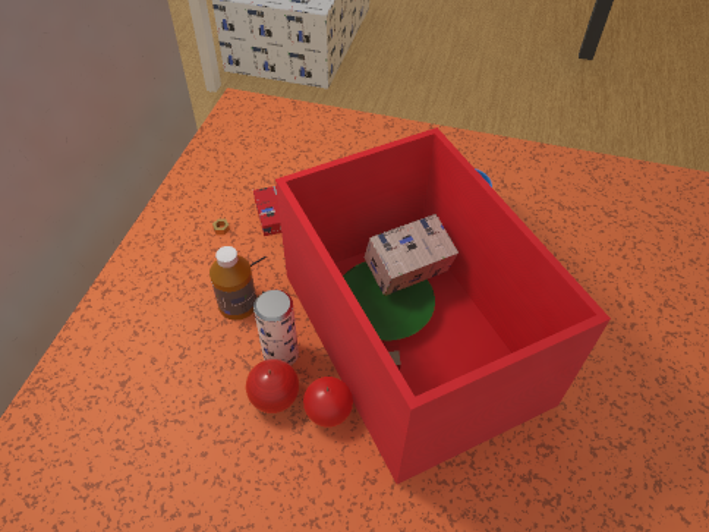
Operator: Can you measure the bottle at column 233, row 285 to pixel column 491, row 353?
Robot: 39.7 cm
Operator: What distance separates the box at column 410, row 254 from the camera?
Robot: 92.1 cm
Operator: Estimate depth: the can at column 277, row 326.
Robot: 81.0 cm
Operator: Give me the range from the camera to the bottle at column 233, row 285.
Robot: 88.9 cm
Operator: how far away is pixel column 172, row 436 from the camera in this shot
Robot: 83.6 cm
Operator: Report the depth difference of pixel column 405, row 166 with respect to pixel column 342, row 334.
Robot: 13.5 cm
Operator: Does pixel column 284, row 351 lie beyond 43 cm of the camera? True or false?
Robot: True
